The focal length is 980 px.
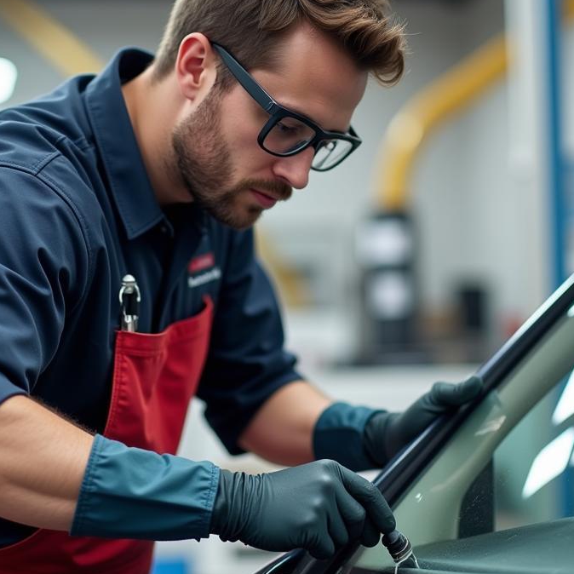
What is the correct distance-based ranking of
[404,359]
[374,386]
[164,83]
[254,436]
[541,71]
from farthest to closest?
[404,359], [374,386], [541,71], [254,436], [164,83]

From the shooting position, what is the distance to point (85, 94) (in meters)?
1.36

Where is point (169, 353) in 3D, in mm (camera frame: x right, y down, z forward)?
(-164, 94, 1371)

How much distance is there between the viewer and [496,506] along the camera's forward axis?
1152 millimetres

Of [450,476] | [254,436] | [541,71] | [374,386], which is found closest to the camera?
[450,476]

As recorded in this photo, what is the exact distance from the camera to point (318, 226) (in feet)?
31.2

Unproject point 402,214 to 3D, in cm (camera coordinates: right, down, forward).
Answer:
(74, -46, 631)

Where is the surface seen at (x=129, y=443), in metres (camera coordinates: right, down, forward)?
(-0.21, 0.21, 1.28)

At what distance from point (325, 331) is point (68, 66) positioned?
125 inches

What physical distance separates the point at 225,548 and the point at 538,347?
2.82 m

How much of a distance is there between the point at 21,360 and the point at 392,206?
6.20 metres

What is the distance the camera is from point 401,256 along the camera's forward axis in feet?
20.7

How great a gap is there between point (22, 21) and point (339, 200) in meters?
3.41

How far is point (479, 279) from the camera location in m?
9.58

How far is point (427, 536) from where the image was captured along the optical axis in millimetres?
1069

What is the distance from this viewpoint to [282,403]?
1579 millimetres

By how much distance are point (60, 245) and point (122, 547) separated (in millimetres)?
428

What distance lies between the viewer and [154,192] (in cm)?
135

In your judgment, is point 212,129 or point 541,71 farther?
point 541,71

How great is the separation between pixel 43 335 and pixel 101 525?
0.24 m

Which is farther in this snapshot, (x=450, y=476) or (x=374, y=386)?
(x=374, y=386)

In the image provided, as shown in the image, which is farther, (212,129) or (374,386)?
(374,386)

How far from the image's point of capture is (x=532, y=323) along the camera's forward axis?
4.09ft
